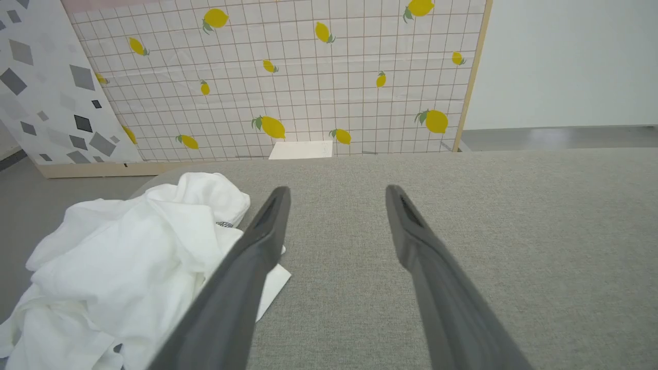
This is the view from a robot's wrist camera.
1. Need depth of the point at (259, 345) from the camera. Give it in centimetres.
19.2
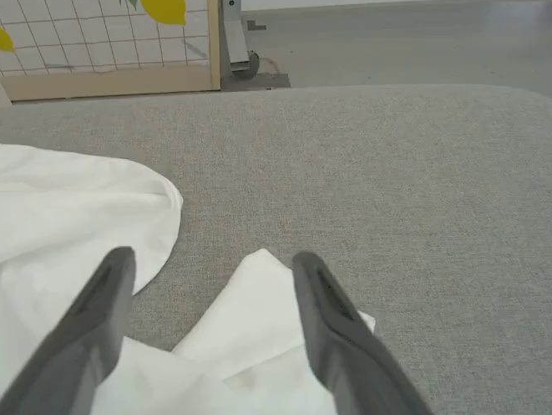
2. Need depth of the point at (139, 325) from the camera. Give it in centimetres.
20.6
